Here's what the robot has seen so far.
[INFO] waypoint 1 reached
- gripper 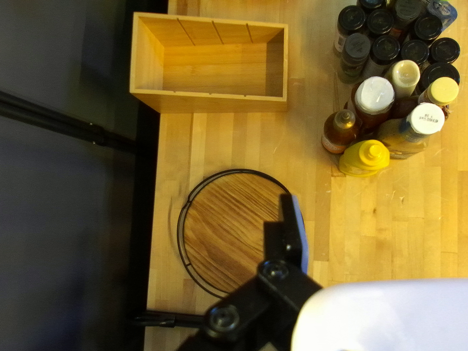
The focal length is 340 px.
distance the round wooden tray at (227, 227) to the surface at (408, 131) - 357 millimetres
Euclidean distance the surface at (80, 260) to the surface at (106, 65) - 443 millimetres
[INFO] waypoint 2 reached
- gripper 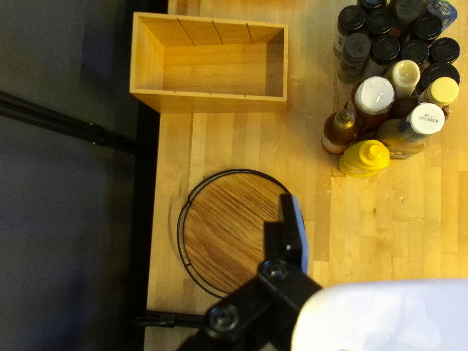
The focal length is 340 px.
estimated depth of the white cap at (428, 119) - 427 millimetres
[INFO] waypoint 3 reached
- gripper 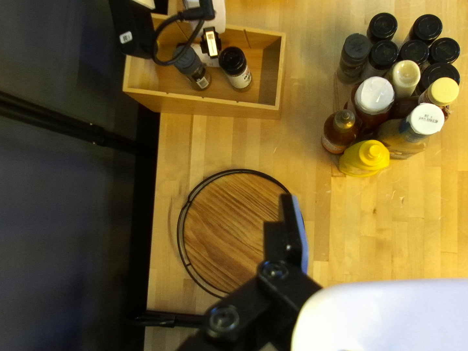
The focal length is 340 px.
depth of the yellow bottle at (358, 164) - 530 millimetres
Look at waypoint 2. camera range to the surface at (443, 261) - 592 millimetres
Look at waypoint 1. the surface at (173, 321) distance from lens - 651 millimetres
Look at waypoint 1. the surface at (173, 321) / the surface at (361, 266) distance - 369 millimetres
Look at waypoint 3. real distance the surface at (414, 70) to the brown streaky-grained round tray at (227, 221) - 405 millimetres
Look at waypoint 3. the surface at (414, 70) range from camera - 507 millimetres
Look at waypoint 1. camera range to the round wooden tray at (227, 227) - 651 millimetres
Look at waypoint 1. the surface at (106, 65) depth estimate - 817 millimetres
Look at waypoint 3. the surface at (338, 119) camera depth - 512 millimetres
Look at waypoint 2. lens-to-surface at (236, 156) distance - 689 millimetres
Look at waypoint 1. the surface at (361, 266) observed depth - 619 millimetres
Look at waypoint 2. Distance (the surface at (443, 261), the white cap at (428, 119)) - 309 millimetres
